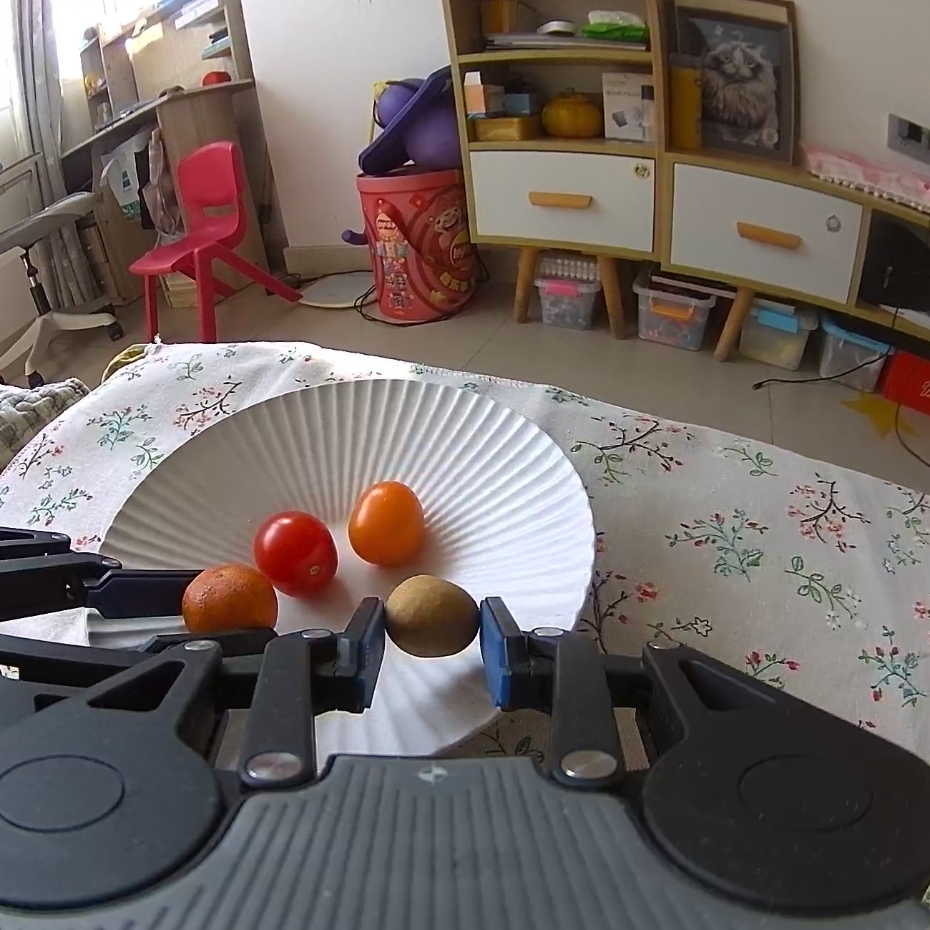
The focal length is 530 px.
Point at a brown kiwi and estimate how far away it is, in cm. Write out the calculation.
Location: (432, 616)
Edge pixels: (432, 576), (432, 657)
Size in the image = 657 - 576 = 81 px
True size ~ 2.2 cm
Distance = focal length * true size / size in the image = 530 * 2.2 / 81 = 14.4 cm
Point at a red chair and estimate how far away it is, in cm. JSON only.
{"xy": [199, 215], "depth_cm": 123.2}
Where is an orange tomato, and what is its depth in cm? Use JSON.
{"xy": [385, 523], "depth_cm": 21.8}
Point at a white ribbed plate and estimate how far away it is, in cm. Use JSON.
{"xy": [493, 458], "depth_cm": 23.9}
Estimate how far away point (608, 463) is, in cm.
27.3
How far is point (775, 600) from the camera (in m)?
0.200
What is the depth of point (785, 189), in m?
0.641
